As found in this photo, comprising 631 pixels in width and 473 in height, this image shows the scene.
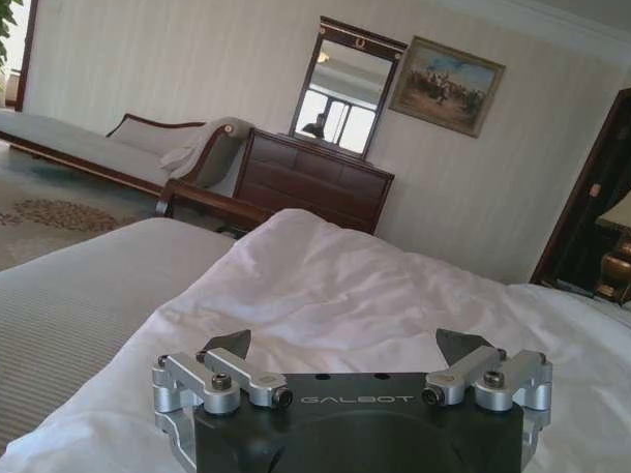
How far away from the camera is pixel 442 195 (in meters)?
3.598

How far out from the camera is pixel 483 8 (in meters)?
3.291

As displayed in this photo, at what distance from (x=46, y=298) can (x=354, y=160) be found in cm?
257.0

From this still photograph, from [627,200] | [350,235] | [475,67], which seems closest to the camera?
[350,235]

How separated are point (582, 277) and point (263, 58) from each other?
3301 mm

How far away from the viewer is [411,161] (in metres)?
3.560

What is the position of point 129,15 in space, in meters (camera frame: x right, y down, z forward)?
(-1.553, -1.855, 3.448)

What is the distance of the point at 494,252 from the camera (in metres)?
3.658

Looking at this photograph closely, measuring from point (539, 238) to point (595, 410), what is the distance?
3.239 m

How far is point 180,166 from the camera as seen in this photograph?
3022mm

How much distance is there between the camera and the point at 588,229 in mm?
3408

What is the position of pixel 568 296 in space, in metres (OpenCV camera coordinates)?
(0.973, 0.230, 1.535)

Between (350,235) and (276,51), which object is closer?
(350,235)

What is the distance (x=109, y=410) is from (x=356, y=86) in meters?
3.444

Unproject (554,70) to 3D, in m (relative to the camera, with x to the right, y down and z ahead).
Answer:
(1.989, -1.376, 3.347)

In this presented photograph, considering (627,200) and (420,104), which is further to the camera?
(420,104)

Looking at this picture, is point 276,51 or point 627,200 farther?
point 276,51

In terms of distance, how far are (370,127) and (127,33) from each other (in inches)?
86.76

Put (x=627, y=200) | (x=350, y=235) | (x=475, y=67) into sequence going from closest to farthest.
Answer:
(x=350, y=235) < (x=627, y=200) < (x=475, y=67)

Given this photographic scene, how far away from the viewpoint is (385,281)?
3.599 ft

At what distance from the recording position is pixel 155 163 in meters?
3.095

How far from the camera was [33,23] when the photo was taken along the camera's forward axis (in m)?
3.488

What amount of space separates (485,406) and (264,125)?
3.626 m
